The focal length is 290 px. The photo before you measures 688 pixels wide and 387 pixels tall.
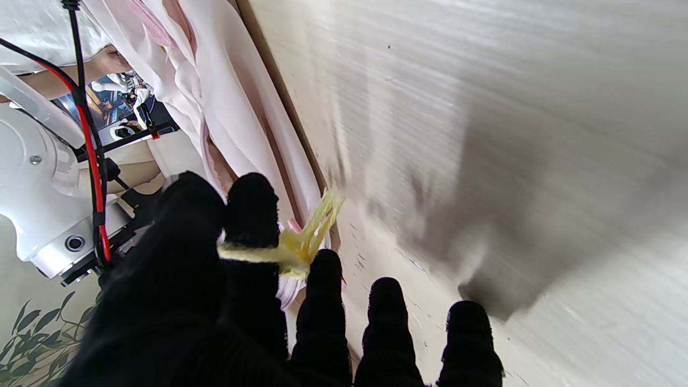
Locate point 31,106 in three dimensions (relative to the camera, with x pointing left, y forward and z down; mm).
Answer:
(241, 232, -75)

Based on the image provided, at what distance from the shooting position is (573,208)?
0.084 meters

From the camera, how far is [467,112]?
97mm

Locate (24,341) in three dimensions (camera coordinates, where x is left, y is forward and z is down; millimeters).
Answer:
(582, 546, 272)

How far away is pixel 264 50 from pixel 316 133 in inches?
2.70

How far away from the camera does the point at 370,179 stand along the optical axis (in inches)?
6.85

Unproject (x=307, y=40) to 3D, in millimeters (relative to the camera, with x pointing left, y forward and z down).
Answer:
(12, 153, -83)

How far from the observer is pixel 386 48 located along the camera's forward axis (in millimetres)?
111

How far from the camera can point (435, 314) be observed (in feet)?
0.636

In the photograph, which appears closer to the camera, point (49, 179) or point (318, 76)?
point (318, 76)

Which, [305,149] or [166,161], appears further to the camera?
[166,161]

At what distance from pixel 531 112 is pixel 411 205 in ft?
0.257

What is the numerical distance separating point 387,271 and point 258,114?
0.502 feet

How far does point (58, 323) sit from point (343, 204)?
688 mm

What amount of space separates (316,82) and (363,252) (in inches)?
5.68

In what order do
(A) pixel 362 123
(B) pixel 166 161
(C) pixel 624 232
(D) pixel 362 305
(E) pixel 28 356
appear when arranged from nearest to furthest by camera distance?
(C) pixel 624 232 < (A) pixel 362 123 < (D) pixel 362 305 < (E) pixel 28 356 < (B) pixel 166 161

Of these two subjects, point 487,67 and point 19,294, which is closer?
point 487,67

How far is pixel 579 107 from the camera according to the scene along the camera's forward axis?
0.231 feet

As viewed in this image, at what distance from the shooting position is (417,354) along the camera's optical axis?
0.269 metres

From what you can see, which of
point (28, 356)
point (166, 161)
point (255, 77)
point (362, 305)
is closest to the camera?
point (255, 77)

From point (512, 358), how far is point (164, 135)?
101.6cm

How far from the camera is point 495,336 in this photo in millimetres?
150

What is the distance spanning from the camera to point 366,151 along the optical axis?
162mm
